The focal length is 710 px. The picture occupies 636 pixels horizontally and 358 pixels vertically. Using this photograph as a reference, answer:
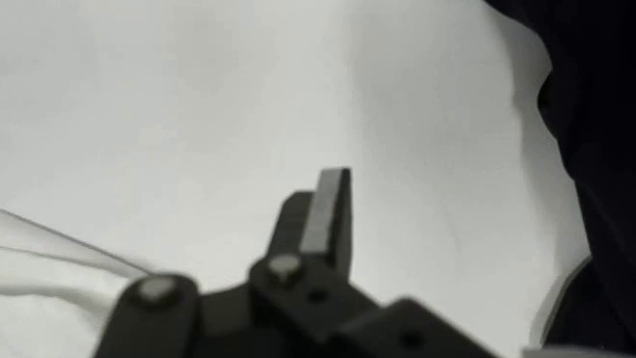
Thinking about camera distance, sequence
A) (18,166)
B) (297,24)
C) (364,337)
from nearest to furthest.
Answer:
(364,337) < (297,24) < (18,166)

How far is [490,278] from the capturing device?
14.99 inches

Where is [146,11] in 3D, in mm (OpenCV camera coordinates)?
(-81, -81, 345)

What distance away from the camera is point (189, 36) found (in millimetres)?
347

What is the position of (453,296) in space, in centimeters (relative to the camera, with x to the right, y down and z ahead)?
(7.5, 6.5, 39.1)

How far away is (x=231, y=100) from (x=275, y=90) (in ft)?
0.077

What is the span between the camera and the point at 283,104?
35.5 centimetres

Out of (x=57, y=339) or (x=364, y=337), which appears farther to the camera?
(x=57, y=339)

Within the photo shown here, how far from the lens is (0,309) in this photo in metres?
0.425

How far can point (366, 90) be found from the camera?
342 mm

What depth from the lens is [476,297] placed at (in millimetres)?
388

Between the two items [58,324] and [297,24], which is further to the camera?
[58,324]

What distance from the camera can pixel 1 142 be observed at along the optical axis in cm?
39.8

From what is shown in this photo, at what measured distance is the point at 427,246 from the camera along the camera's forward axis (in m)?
0.379

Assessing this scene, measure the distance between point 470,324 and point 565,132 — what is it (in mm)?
154

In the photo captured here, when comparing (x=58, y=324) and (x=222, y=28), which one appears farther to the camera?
(x=58, y=324)

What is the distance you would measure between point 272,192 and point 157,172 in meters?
0.061

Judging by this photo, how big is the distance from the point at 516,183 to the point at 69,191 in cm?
23.9

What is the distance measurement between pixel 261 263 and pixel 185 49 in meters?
0.247

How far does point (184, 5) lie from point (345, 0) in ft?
0.253

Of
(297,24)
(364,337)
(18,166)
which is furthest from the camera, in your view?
(18,166)

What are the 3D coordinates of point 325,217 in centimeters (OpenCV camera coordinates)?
(0.2, 0.7, 13.6)

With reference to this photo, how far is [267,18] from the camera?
33.5cm
